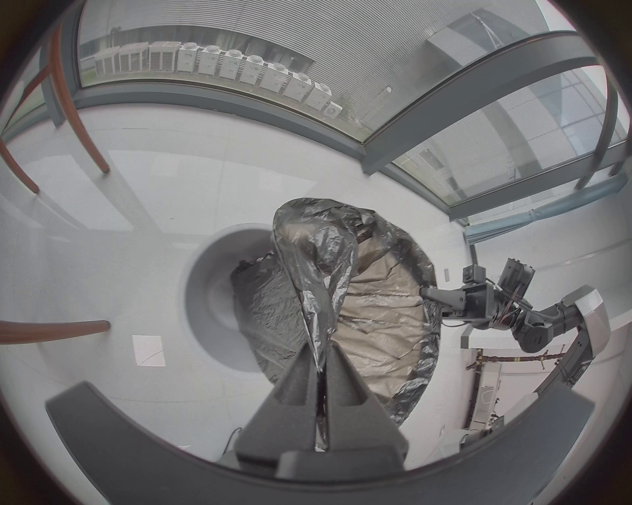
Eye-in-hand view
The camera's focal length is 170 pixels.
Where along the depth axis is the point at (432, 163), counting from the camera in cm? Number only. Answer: 90.3
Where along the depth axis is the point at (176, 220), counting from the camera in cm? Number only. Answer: 34.9
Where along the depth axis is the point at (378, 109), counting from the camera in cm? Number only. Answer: 55.2
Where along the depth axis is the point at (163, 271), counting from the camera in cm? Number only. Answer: 31.7
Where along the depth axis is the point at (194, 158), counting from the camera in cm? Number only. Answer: 38.4
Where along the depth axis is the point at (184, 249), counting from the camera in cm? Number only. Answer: 35.3
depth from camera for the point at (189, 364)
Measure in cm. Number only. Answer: 30.4
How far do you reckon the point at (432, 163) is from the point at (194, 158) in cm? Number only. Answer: 125.1
